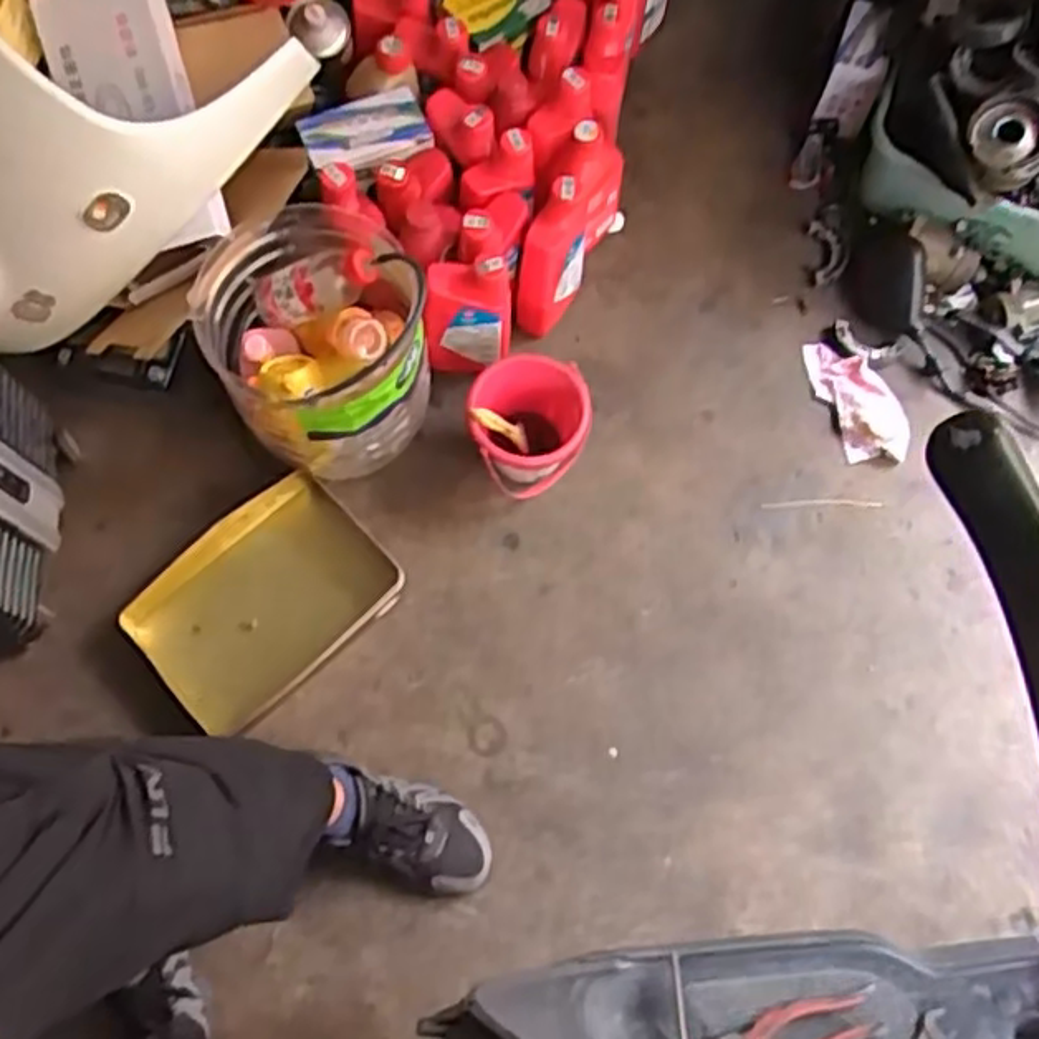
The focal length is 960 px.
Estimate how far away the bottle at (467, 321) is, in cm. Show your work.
Endpoints: (476, 261), (476, 373)
True span ~ 14.5 cm
Span in the image = 373 - 261 = 112 px
Depth = focal length * true span / span in the image = 960 * 14.5 / 112 = 124.3 cm
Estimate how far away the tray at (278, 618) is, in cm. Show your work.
Endpoints: (163, 685), (356, 519)
True span ~ 32.2 cm
Span in the image = sqrt((356 - 163)**2 + (685 - 519)**2) = 255 px
Depth = focal length * true span / span in the image = 960 * 32.2 / 255 = 121.2 cm
